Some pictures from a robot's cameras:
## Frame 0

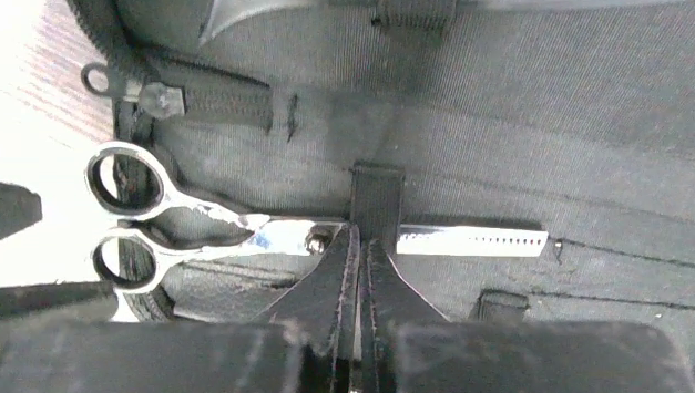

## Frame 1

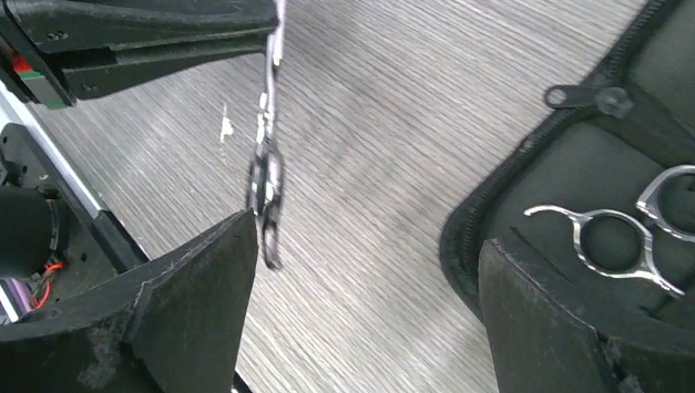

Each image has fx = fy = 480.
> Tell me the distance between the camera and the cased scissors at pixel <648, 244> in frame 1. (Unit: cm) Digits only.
16.6
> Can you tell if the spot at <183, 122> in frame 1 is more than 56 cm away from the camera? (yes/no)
no
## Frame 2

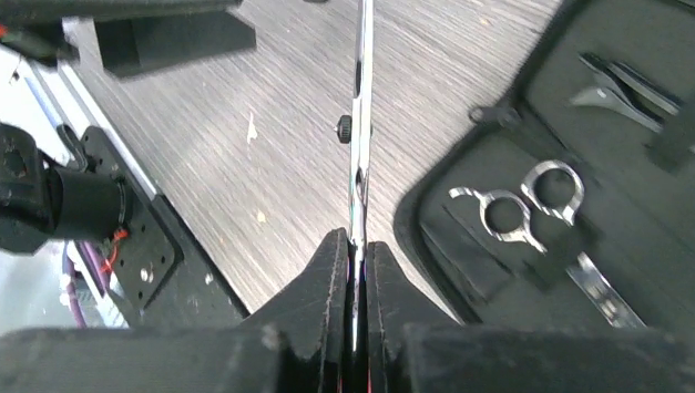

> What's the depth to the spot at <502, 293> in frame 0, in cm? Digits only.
15.8
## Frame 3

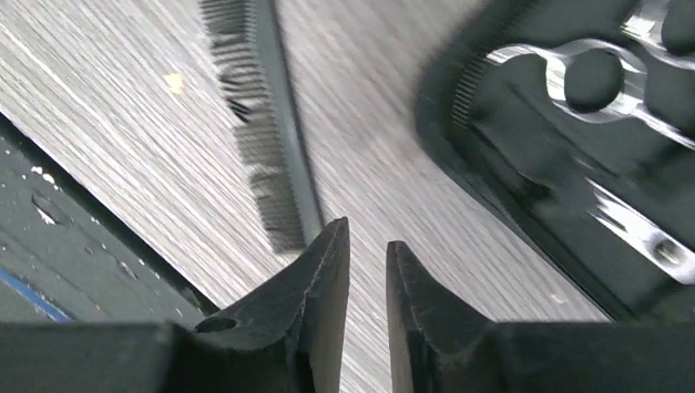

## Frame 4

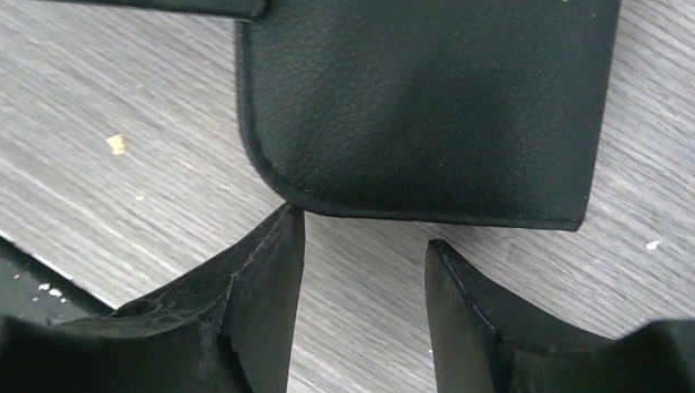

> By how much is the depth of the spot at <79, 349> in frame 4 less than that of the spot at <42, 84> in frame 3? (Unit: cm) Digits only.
13.3
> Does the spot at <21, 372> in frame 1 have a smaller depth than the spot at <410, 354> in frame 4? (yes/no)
yes
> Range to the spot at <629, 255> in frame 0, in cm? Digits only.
14.8
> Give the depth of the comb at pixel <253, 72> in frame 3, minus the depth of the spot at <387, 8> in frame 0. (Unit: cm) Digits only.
6.5
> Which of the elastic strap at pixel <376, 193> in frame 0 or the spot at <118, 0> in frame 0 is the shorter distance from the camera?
spot at <118, 0> in frame 0
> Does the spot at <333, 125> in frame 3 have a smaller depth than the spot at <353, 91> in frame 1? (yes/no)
yes
